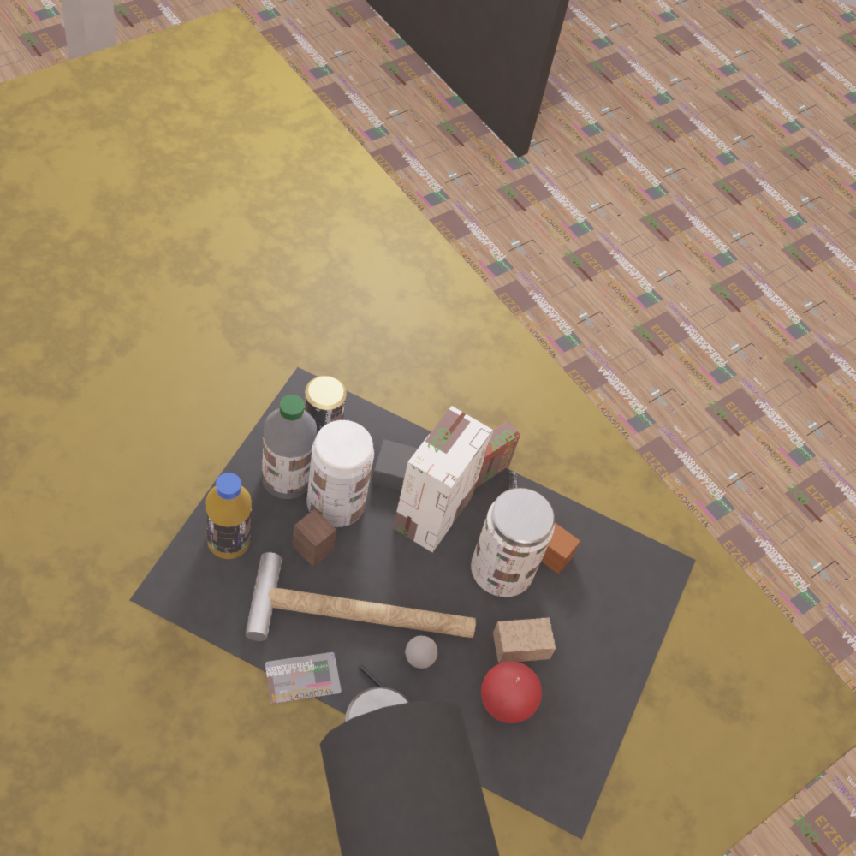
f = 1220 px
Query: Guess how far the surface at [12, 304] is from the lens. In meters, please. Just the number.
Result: 1.7
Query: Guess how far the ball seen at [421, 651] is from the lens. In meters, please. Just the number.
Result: 1.5
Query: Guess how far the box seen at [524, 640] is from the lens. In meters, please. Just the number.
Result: 1.5
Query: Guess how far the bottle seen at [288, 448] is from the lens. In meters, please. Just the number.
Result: 1.5
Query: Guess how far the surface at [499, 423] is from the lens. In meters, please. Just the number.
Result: 1.7
